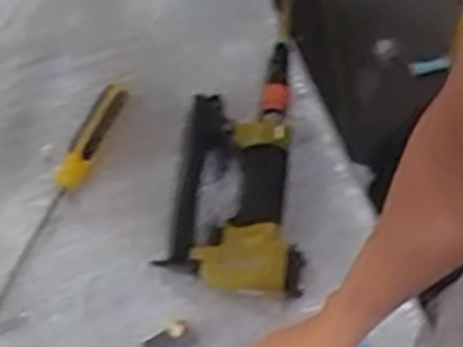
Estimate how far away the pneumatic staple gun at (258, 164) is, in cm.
81.4
